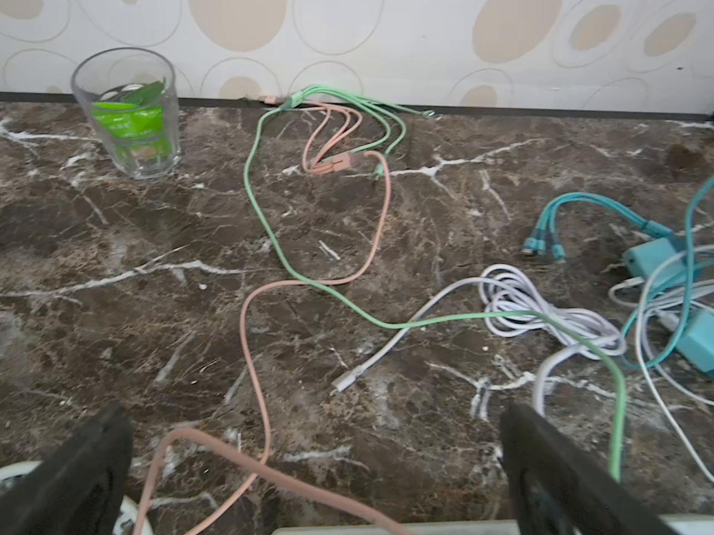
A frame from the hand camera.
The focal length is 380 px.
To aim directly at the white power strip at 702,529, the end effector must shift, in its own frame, down.
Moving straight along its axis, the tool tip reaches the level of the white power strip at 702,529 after 6.6 centimeters.
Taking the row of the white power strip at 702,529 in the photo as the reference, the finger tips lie above it.
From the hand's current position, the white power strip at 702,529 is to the right.
